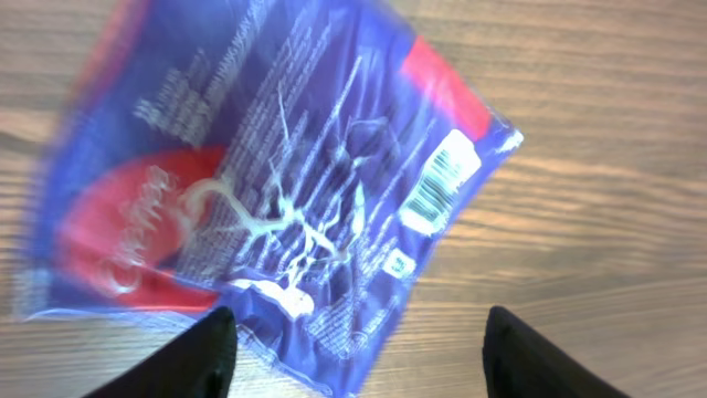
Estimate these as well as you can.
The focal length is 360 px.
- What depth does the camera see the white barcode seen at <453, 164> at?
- 0.177 meters
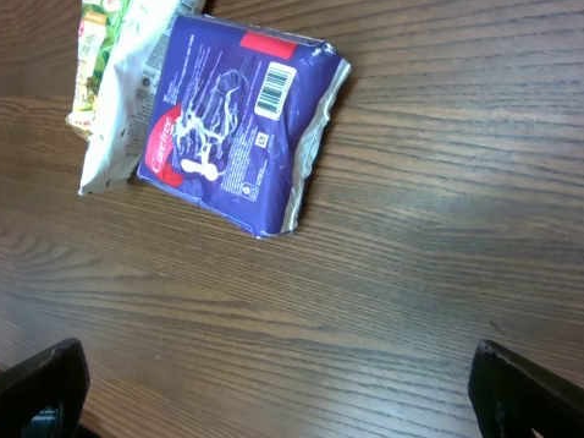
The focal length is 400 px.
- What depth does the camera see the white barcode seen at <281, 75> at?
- 0.241 meters
